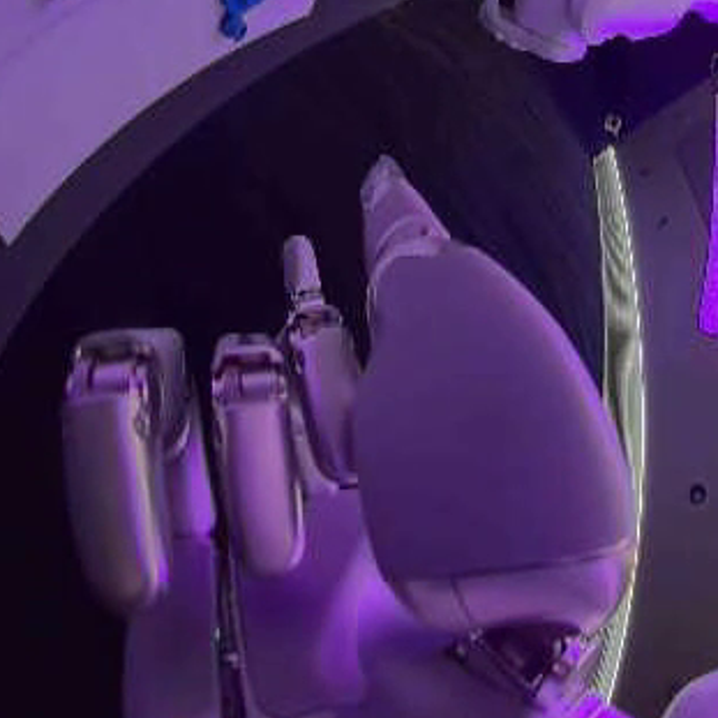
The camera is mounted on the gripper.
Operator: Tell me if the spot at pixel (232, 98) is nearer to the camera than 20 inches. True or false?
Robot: true
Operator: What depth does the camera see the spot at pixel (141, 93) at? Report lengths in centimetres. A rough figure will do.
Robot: 18 centimetres
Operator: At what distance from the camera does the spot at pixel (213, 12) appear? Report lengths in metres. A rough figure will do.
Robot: 0.18 metres
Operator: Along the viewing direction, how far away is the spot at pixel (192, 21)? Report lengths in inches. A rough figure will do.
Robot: 7 inches
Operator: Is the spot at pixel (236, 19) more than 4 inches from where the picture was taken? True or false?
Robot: true
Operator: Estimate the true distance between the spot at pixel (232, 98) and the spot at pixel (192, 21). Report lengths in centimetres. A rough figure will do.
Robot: 17 centimetres
